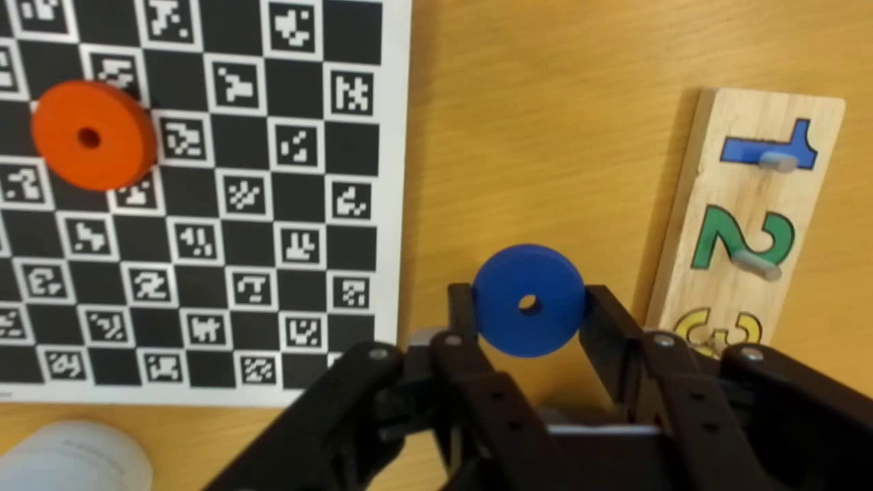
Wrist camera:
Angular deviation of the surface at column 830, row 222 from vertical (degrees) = 90
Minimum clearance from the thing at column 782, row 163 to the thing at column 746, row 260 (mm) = 34
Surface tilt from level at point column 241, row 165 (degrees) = 4
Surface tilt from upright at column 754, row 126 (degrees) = 88
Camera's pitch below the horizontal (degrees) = 72
